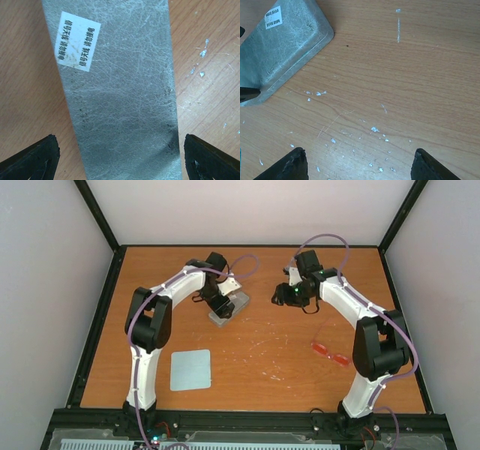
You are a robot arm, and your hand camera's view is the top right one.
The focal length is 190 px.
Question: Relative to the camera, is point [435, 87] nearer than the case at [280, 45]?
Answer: Yes.

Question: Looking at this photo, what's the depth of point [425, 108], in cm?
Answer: 18.7 cm.

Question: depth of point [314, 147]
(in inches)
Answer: 9.6 in.

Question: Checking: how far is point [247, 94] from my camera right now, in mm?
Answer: 213 mm.

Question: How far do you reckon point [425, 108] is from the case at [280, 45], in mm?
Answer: 168 mm.

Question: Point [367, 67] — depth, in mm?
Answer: 209 mm.

